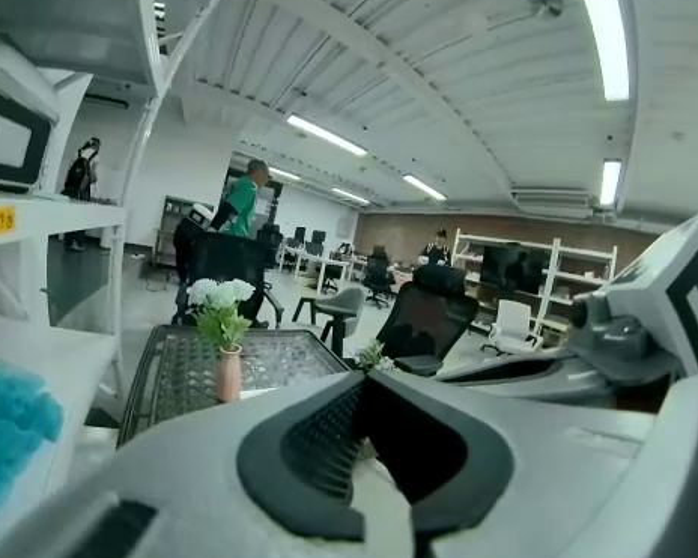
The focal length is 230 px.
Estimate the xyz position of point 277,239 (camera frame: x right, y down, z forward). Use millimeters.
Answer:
(-1336, -722, 4103)

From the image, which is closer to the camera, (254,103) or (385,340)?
(385,340)

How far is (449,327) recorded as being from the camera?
106.8cm

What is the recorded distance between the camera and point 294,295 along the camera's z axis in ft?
12.216

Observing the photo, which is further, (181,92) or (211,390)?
(181,92)

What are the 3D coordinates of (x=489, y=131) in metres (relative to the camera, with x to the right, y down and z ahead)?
(1.766, -1.837, 2.232)

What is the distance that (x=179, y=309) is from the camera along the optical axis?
94.3 centimetres

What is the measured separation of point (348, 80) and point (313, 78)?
41.4 cm

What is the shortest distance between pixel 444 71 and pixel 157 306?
3871mm

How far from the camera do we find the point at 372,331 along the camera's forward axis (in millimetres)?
3175

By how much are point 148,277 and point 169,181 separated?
1674mm

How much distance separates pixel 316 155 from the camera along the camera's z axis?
4.247m

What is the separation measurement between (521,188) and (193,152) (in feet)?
19.451

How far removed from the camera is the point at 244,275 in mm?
1421

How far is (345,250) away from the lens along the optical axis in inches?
183.77

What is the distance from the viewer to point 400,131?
284.0cm

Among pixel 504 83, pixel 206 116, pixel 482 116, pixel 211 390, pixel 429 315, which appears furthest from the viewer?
pixel 206 116

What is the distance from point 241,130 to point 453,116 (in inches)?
145.96

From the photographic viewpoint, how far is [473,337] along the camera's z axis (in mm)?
3549

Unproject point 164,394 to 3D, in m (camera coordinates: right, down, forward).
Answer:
(-0.425, 0.273, 0.419)

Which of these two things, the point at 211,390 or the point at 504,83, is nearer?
the point at 211,390

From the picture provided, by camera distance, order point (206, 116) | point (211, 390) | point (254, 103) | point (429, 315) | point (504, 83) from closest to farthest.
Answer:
point (211, 390) → point (429, 315) → point (504, 83) → point (254, 103) → point (206, 116)

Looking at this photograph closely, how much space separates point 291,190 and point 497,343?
450.5 cm
